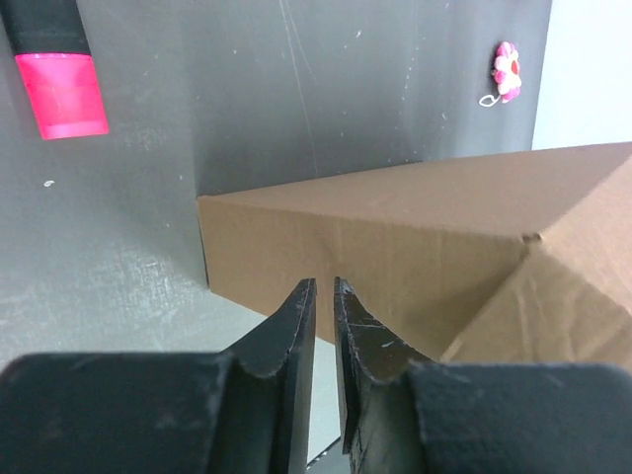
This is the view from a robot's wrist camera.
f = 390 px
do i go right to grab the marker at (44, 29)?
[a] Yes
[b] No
b

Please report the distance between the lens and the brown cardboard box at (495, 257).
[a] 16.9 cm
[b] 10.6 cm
b

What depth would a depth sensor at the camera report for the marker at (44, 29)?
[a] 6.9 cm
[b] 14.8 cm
b

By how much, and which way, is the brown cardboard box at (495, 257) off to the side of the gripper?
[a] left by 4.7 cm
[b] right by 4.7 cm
b

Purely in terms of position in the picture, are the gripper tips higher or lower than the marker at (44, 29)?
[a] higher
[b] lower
b

